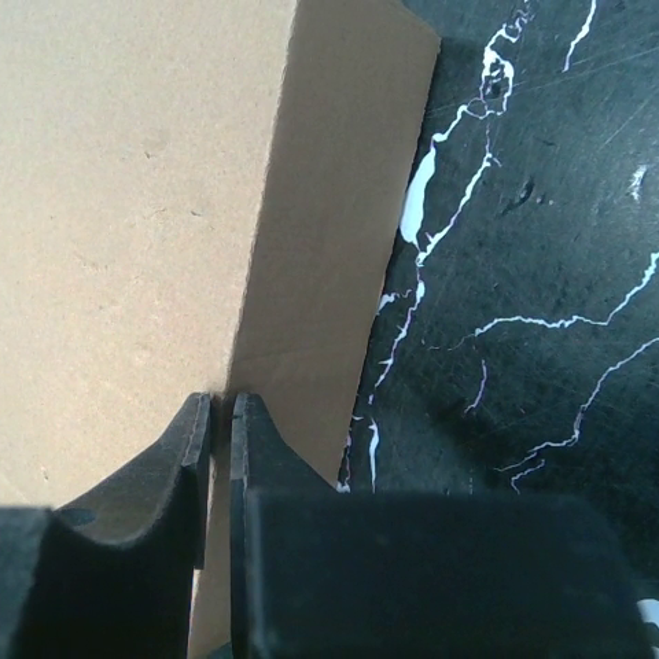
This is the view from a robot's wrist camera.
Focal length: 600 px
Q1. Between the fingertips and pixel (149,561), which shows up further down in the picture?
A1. pixel (149,561)

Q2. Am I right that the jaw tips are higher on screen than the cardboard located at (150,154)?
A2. no

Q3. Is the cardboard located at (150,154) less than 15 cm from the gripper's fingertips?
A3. yes

